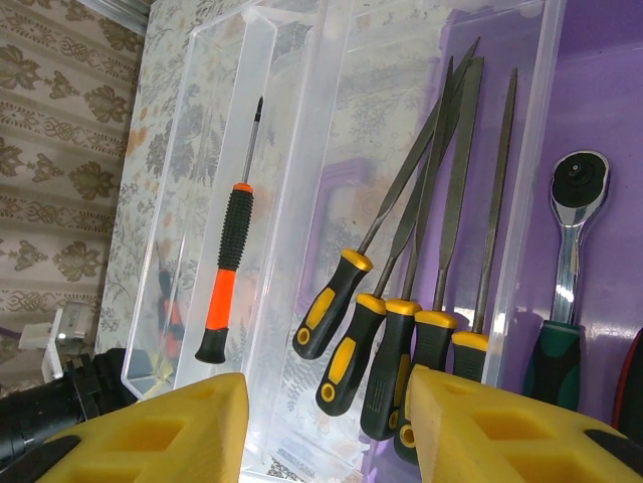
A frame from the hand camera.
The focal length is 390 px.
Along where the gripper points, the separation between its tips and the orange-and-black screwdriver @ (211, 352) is 4in.
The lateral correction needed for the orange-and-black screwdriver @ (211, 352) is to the left.
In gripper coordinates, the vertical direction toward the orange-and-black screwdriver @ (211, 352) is down.
